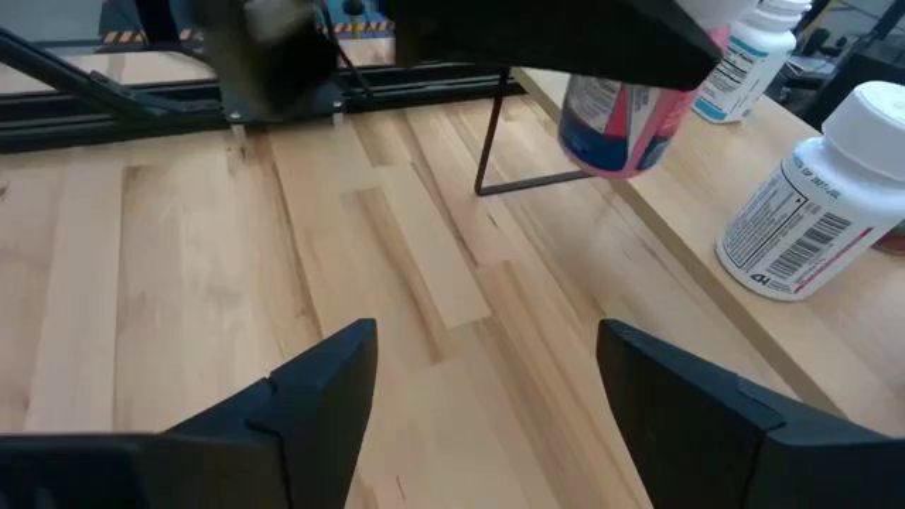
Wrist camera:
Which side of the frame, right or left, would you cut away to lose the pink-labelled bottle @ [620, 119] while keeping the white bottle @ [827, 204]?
Left.
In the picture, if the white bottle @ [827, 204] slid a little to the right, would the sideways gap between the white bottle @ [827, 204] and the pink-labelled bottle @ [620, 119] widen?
Yes.
